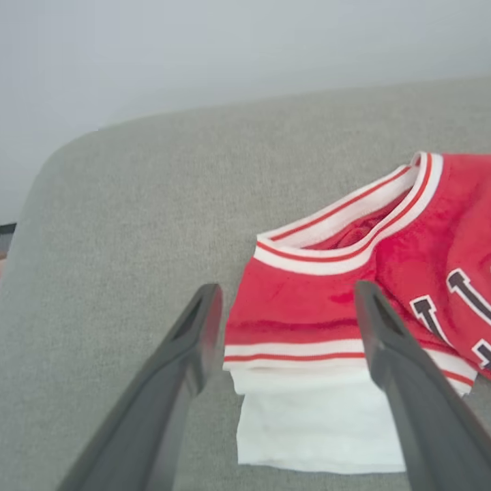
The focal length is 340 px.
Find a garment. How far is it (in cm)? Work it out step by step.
Pixel: (456, 209)
Edges: (336, 202), (480, 369)
Size in pixels = √((480 − 336)² + (369 − 202)²) = 221 px
Real size ≈ 14.4 cm
Depth = focal length × real size / size in pixels = 340 × 14.4 / 221 = 22.2 cm
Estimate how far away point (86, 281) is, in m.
0.277
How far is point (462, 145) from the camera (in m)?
0.318
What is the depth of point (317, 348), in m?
0.208
